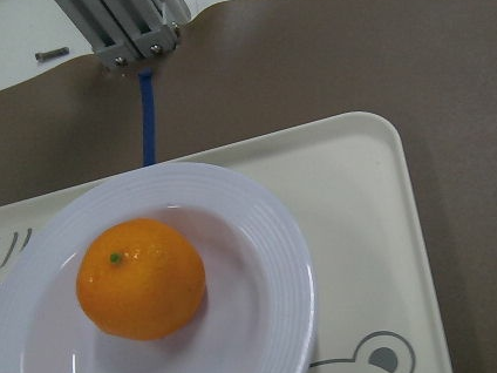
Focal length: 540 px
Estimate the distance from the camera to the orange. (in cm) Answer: 28.7 centimetres
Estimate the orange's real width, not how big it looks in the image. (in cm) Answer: 6.7 centimetres
